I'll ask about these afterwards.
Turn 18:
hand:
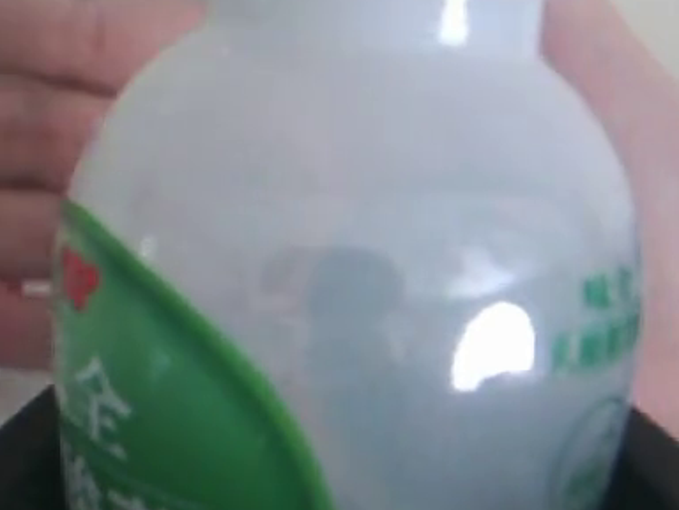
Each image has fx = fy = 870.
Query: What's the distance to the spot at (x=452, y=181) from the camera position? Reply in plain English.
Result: Approximately 6.9 cm.
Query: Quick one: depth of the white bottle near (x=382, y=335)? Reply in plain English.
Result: Its depth is about 6.6 cm.
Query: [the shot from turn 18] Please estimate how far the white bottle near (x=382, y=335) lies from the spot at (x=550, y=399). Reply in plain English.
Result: Straight line: 1.6 cm.
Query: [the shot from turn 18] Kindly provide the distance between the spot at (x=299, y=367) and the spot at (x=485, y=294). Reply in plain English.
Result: That's roughly 1.5 cm.
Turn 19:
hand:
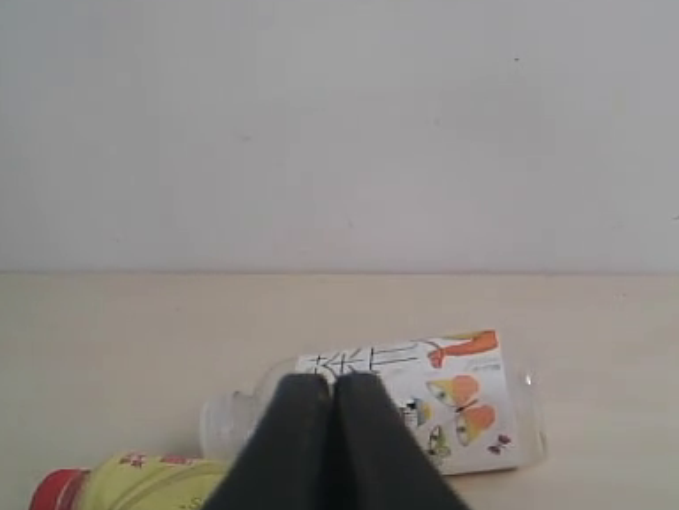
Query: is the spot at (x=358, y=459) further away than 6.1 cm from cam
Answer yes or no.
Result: Yes
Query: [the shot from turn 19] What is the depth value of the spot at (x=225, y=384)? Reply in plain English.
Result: The depth is 60.3 cm.
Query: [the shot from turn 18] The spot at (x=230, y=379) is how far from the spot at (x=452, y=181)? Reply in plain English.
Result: 2.3 cm
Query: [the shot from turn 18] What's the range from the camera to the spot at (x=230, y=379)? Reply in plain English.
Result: Maybe 6.6 cm.
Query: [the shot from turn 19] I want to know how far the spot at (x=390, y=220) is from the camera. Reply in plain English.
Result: Approximately 69.2 cm.
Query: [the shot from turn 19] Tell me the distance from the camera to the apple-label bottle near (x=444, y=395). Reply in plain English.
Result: Around 44.1 cm.
